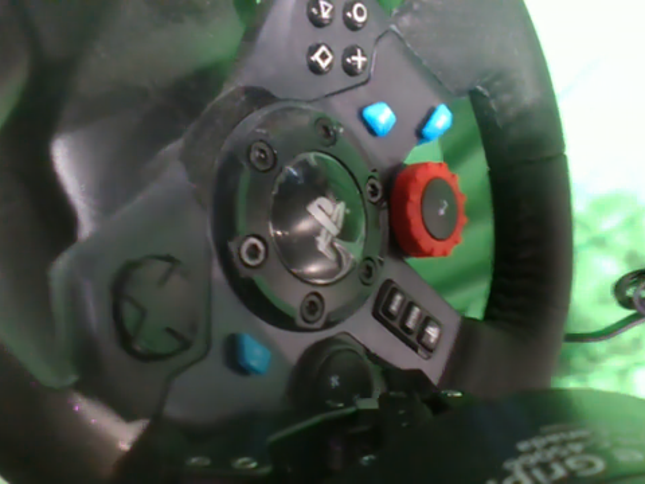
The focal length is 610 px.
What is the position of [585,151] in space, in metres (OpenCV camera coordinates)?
(0.146, -0.051, 0.346)

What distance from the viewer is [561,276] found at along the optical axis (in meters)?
0.252

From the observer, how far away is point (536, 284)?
248 millimetres

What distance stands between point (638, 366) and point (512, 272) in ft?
0.631

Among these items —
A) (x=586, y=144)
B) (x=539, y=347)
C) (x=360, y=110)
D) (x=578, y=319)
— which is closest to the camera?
(x=360, y=110)

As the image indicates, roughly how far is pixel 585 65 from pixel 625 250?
0.111 metres

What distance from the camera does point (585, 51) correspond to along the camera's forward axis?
0.329 m

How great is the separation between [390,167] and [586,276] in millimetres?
218

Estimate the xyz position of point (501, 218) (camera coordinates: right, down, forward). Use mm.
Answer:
(74, -10, 256)

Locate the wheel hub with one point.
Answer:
(320, 230)

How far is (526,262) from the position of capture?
24.8cm

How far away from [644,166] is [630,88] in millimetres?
45

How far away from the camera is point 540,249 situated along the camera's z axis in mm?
249

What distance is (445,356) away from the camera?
0.706 ft

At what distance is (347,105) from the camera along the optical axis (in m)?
0.191

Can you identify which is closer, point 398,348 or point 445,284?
point 398,348

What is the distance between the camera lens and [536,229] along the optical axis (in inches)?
9.82

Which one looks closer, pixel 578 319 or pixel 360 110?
pixel 360 110
